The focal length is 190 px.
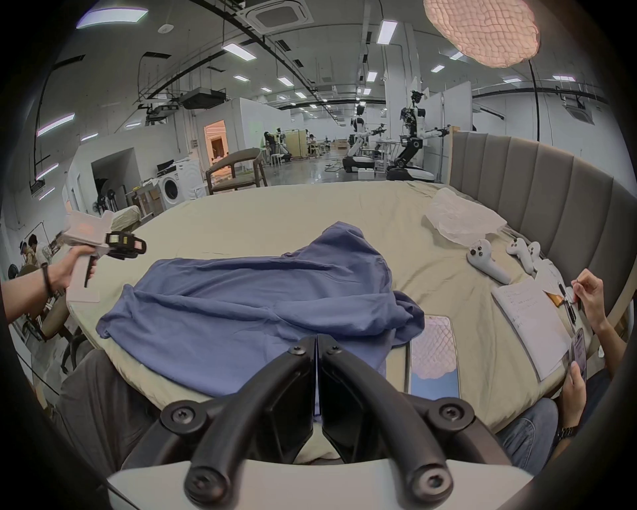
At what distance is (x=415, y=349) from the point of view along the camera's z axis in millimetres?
215

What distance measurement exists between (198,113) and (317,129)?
5221 mm

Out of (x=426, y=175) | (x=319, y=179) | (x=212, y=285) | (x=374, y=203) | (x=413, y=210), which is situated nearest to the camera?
(x=212, y=285)

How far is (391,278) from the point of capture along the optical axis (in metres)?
0.32

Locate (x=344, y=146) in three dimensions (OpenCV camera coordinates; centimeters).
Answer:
(92.4, -396.0, 613.0)

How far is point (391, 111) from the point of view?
4.36 meters

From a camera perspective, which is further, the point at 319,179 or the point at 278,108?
the point at 278,108

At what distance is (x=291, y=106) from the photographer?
237.35 inches

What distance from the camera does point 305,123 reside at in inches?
246.29

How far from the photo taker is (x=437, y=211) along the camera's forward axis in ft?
1.55

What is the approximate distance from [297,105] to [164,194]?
6.36 m

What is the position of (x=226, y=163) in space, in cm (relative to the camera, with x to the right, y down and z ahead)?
(-107.5, -106.4, 185.1)

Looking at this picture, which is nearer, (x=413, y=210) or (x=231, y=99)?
(x=413, y=210)

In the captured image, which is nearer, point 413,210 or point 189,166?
point 413,210

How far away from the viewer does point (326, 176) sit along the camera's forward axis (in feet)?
12.52

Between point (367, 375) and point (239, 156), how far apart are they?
94.58 inches

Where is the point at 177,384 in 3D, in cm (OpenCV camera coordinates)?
(-20.4, 18.6, 17.9)

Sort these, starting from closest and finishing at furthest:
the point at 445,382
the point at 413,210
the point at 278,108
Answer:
the point at 445,382 → the point at 413,210 → the point at 278,108

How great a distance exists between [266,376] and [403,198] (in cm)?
82.4

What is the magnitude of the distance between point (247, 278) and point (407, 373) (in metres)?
0.31

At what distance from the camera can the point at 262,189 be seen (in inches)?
42.34

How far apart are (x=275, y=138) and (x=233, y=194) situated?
6800 mm

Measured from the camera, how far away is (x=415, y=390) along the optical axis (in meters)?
0.17
